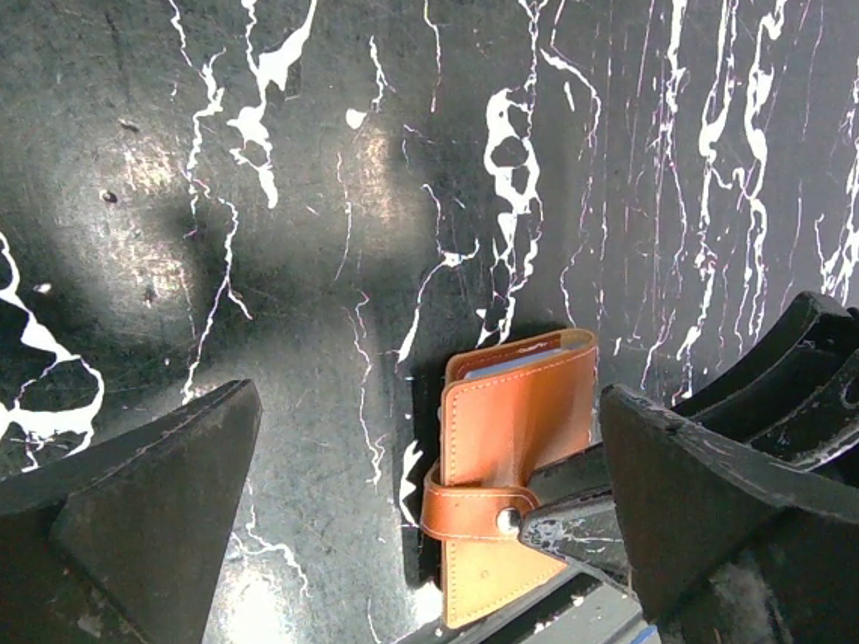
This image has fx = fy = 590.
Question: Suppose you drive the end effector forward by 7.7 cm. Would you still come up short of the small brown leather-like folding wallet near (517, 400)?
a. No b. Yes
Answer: a. No

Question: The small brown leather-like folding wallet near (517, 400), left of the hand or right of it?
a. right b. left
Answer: a. right

